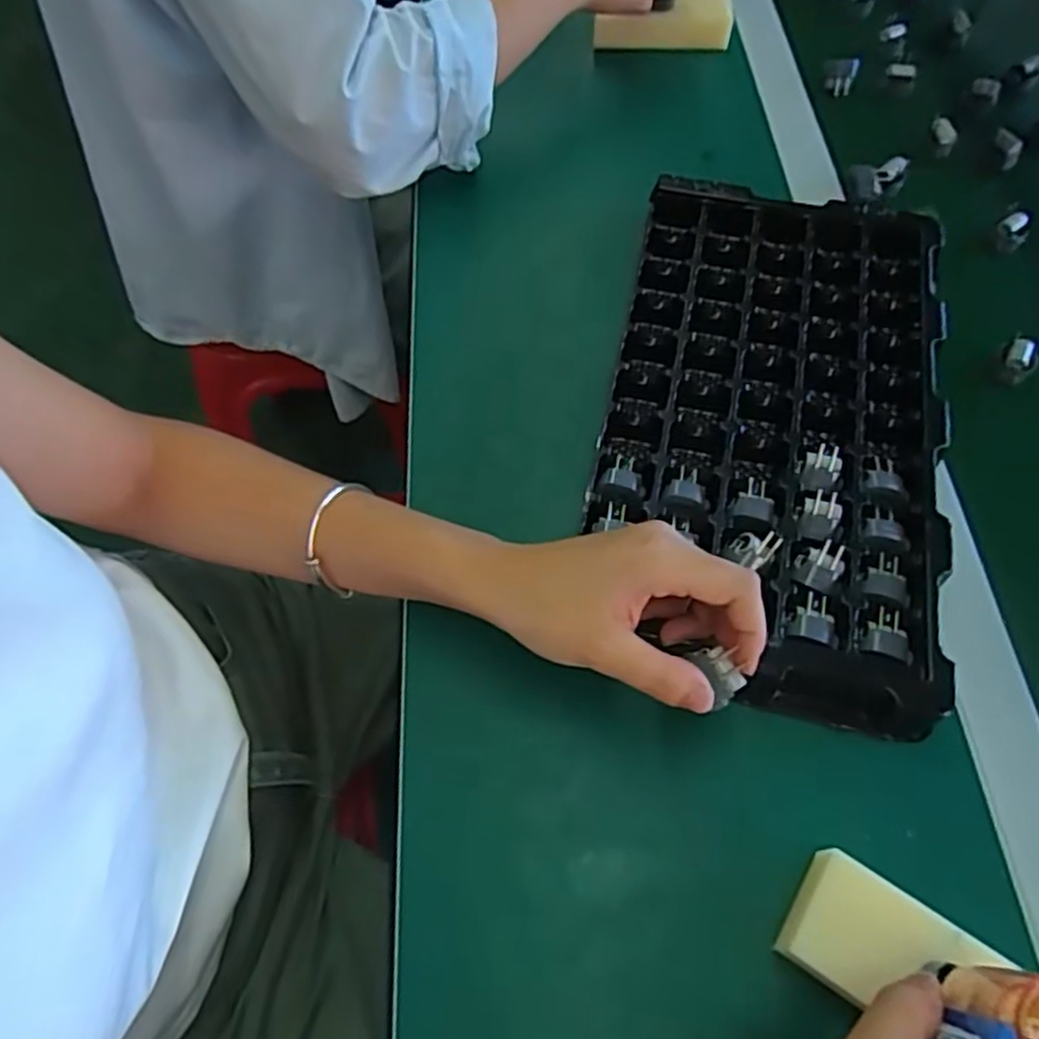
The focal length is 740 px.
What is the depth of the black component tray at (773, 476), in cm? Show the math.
Endpoints: (766, 198), (766, 711)
Actual span: about 32.3 cm
Span in the image = 711 - 198 = 513 px
Depth = focal length * actual span / span in the image = 740 * 32.3 / 513 = 46.6 cm
